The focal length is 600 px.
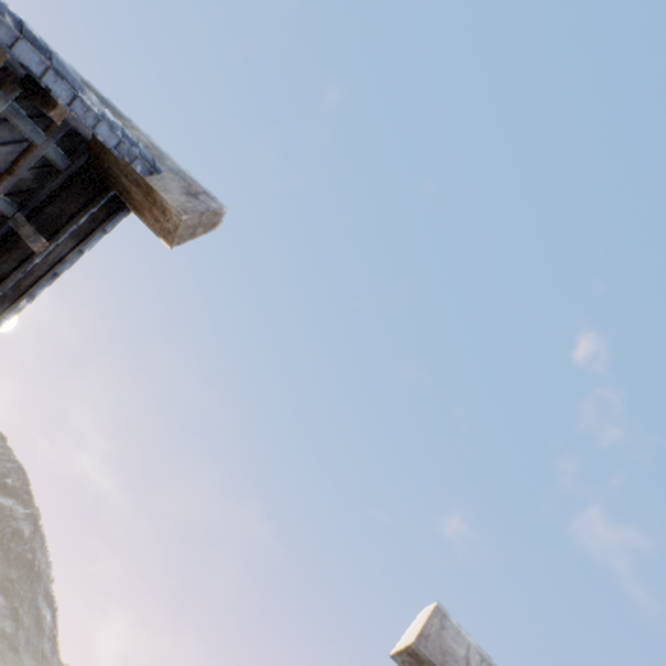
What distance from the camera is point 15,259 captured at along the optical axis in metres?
3.42

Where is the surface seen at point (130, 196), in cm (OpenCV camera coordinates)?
(-121, -79, 349)

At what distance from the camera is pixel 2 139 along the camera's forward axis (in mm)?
3080

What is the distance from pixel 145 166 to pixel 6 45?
111 cm

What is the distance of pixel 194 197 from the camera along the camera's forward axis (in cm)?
352

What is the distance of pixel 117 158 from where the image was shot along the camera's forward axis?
345 cm

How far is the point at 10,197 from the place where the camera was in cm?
338

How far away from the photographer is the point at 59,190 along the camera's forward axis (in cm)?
355

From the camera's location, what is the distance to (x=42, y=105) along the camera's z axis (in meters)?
2.85

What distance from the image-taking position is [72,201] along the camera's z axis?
3533 millimetres

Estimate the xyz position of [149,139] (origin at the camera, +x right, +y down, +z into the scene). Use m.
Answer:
(-1.17, -1.18, 3.73)

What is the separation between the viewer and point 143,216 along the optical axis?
11.4ft

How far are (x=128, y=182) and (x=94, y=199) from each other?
0.86ft

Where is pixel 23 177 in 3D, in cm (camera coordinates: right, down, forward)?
(-180, -89, 336)
